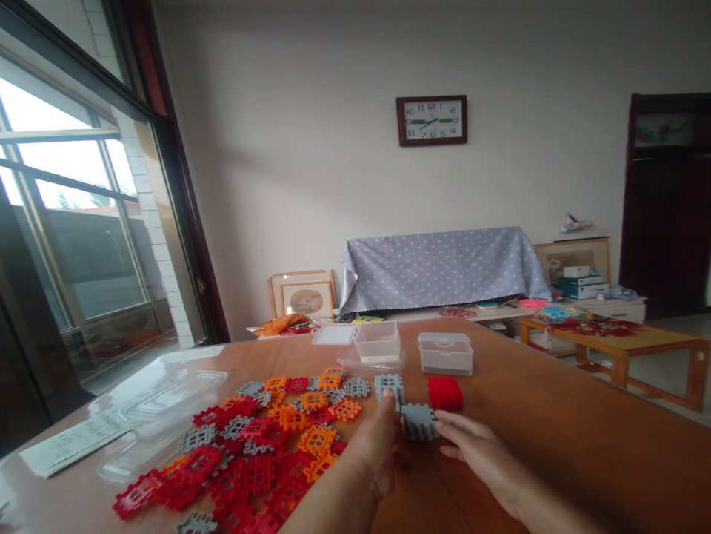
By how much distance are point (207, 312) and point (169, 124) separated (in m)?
1.51

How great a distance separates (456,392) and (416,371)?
0.34 m

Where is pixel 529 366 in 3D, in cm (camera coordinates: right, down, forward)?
(42.8, 32.4, 58.7)

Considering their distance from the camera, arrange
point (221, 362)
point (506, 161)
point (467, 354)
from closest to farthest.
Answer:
point (467, 354), point (221, 362), point (506, 161)

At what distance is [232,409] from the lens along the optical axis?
486 mm

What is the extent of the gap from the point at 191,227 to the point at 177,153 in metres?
0.57

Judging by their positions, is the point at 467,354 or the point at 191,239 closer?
the point at 467,354

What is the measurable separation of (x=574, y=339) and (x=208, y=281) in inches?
89.53

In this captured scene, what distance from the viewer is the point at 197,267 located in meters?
1.52

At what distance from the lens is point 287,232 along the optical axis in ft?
6.20

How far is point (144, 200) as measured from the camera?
4.719 feet

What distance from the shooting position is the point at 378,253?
1.62 meters

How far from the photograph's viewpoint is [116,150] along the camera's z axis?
269.6 cm

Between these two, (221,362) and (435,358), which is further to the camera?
(221,362)

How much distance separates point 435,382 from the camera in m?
0.47

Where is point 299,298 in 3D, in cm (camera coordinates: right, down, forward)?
(-44.4, 32.7, 182.7)

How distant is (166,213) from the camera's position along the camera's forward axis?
4.672 feet

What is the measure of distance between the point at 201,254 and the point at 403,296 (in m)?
1.42

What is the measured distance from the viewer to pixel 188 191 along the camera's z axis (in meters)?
1.49

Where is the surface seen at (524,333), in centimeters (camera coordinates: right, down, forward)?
(114.7, 59.9, 163.0)

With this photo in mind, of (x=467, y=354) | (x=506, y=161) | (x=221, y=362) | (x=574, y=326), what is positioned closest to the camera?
(x=467, y=354)

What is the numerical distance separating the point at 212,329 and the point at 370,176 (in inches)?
75.17

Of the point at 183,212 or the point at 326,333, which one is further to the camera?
the point at 183,212
